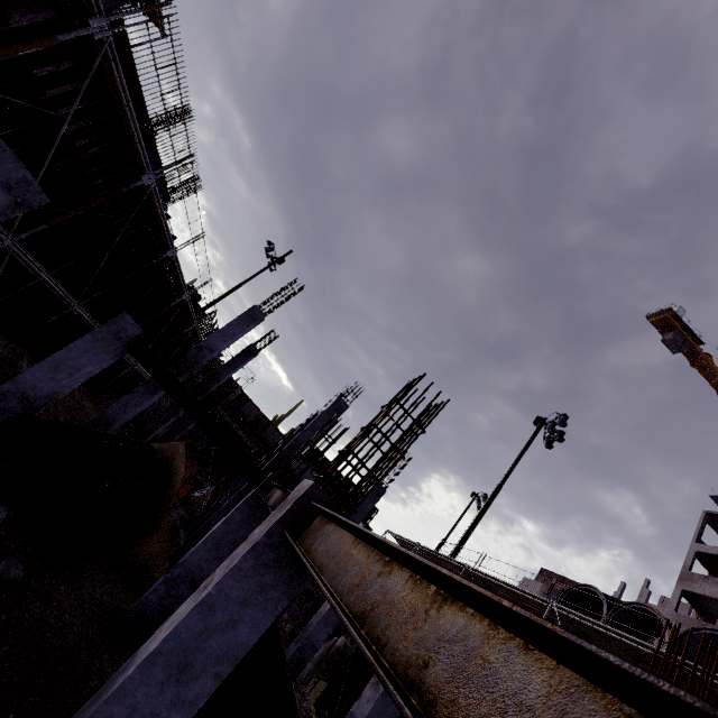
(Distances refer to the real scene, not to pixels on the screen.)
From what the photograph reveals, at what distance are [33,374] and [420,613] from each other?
914 centimetres

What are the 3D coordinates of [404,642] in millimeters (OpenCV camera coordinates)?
(170, 1059, 1342)

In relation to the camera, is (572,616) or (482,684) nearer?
(482,684)

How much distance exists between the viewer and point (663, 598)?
61750 millimetres

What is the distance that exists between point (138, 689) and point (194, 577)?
502 cm

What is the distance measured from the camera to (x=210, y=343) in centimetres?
1345

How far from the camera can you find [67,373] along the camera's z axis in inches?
297

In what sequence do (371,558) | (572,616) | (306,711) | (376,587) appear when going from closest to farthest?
(376,587)
(371,558)
(572,616)
(306,711)

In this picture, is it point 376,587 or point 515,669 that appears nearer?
point 515,669

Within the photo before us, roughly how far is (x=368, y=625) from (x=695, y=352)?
6550cm

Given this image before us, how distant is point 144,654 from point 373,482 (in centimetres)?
247

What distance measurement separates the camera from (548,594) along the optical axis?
12305mm

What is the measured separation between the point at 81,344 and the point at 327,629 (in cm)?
1146

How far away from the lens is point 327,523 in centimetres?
320

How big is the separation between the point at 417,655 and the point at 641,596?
280 feet

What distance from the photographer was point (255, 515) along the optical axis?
7875 millimetres

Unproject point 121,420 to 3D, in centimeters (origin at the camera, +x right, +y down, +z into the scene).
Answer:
(-789, 203, 1194)

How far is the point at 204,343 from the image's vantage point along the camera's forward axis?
13.4 meters

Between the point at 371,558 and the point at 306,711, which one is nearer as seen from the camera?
the point at 371,558

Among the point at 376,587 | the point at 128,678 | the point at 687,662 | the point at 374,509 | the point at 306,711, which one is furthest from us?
the point at 374,509

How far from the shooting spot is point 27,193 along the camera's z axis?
3.93 metres

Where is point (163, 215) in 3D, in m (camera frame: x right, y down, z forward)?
(-6.85, -5.00, 12.55)

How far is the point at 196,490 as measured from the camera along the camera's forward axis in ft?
107
